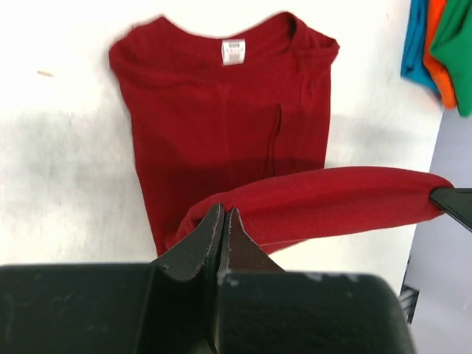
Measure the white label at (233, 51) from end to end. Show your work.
Actual size ≈ 2.4 cm
Endpoints: (233, 40), (233, 64)
Size in the image = 64 - 40 = 24 px
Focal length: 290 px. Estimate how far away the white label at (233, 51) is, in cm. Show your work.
Depth = focal length * actual size / size in the image = 290 * 2.4 / 24 = 29.0 cm
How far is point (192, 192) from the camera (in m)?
0.297
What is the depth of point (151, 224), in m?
0.281
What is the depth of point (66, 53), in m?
0.221
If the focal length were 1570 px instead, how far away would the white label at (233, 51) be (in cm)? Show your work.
Depth = focal length * actual size / size in the image = 1570 * 2.4 / 24 = 157.0 cm
